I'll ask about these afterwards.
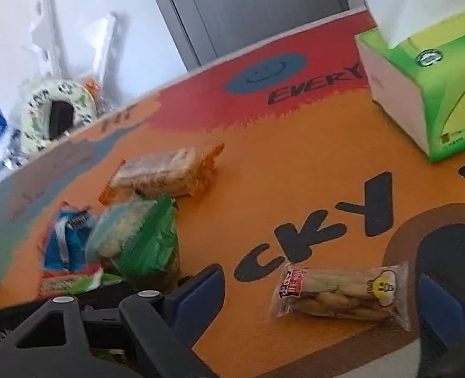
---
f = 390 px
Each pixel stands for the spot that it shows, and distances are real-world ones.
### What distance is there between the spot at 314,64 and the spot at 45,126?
roughly 62 inches

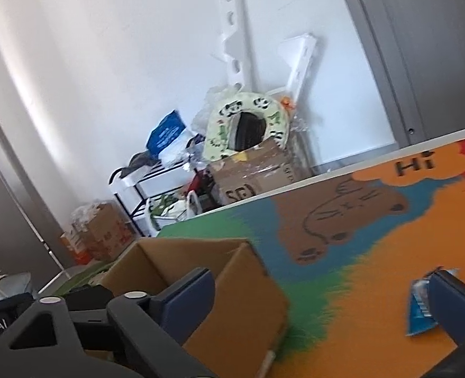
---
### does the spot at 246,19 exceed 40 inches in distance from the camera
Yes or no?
yes

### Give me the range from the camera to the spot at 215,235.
roughly 22 inches

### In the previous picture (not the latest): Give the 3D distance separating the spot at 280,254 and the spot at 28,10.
roughly 77 inches

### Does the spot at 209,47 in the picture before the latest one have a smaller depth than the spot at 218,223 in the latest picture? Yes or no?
no

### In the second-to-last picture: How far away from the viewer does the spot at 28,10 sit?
roughly 63 inches

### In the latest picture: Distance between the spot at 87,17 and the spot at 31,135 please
roughly 39 inches

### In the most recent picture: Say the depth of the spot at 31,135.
roughly 100 inches

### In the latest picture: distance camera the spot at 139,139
roughly 91 inches

